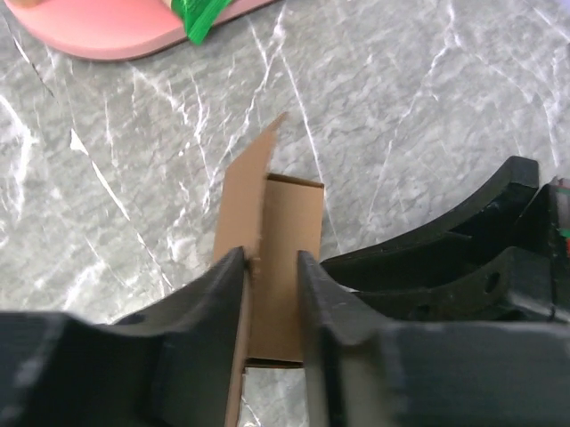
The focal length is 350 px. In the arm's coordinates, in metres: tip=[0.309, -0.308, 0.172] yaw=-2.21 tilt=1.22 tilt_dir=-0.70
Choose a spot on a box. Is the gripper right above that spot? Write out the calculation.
Box: at (270, 217)
Spot straight below the gripper: (257, 276)
Offset right in the picture ~ 0.006 m
Offset up in the picture ~ 0.036 m
Picture right, in the arm's axes = (cos(yaw), sin(yaw)) = (cos(-2.21), sin(-2.21)) = (-0.597, -0.803)
Picture up, in the arm's axes = (-sin(yaw), cos(yaw)) = (0.803, -0.597)
Move = offset right * picture right + offset up * picture up = 0.006 * (-0.597, -0.803) + 0.036 * (0.803, -0.597) = (0.025, -0.026) m
Goal = tip + move = (0.309, -0.308) + (0.025, -0.026) = (0.334, -0.334) m
Distance to move = sqrt(0.025**2 + (-0.026)**2) = 0.036 m
Lined up (within 0.02 m)? 0.036 >= 0.02, so no
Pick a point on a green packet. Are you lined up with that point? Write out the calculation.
Green packet: at (199, 13)
Spot straight below the gripper: (257, 276)
Offset right in the picture ~ -0.057 m
Offset up in the picture ~ 0.236 m
Picture right, in the arm's axes = (cos(yaw), sin(yaw)) = (cos(-2.21), sin(-2.21)) = (-0.597, -0.803)
Picture up, in the arm's axes = (-sin(yaw), cos(yaw)) = (0.803, -0.597)
Move = offset right * picture right + offset up * picture up = -0.057 * (-0.597, -0.803) + 0.236 * (0.803, -0.597) = (0.224, -0.095) m
Goal = tip + move = (0.309, -0.308) + (0.224, -0.095) = (0.533, -0.403) m
Distance to move = sqrt(0.224**2 + (-0.095)**2) = 0.243 m
Lined up (within 0.02 m)? 0.243 >= 0.02, so no
